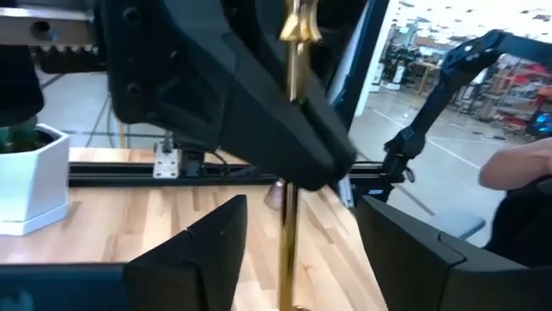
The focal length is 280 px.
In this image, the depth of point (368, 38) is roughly 24 inches.
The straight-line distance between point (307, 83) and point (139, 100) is 2 inches.
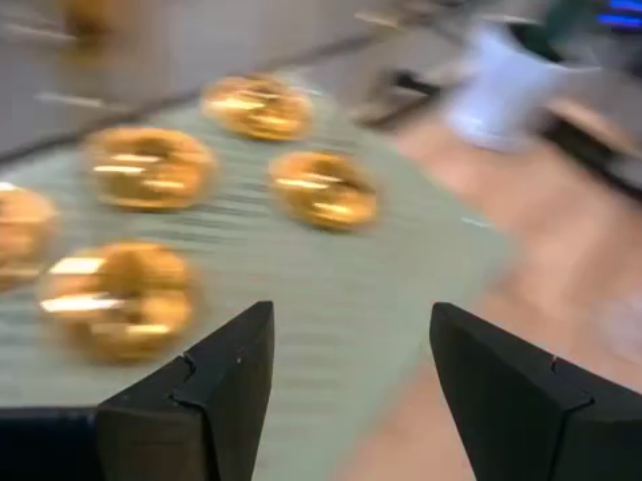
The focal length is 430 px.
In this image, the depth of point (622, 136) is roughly 29 inches.
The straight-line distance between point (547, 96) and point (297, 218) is 18 inches.
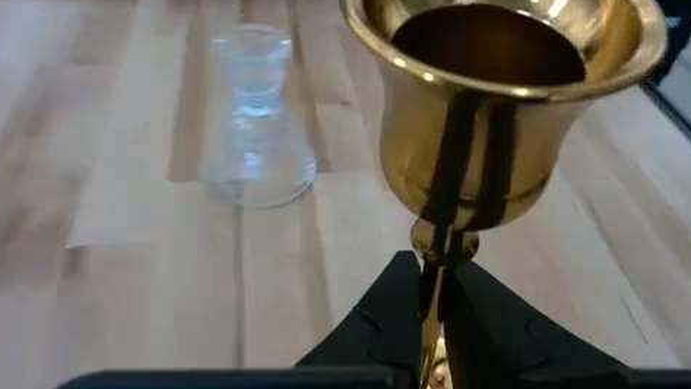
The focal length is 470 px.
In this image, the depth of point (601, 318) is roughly 10 inches.
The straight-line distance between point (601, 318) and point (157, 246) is 10 inches.
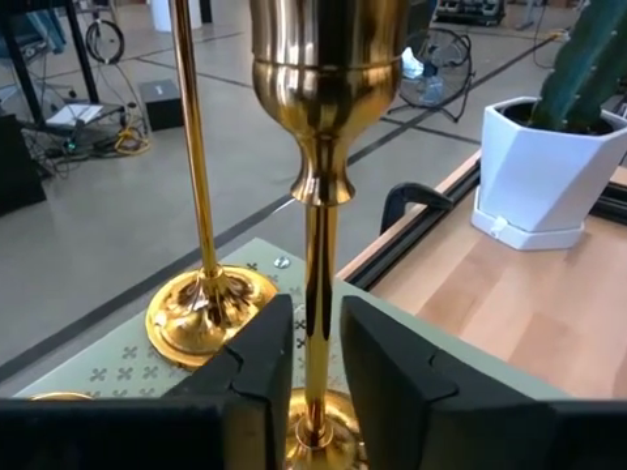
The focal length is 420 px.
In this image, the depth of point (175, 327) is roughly 7 inches.
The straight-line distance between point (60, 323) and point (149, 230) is 24 inches.
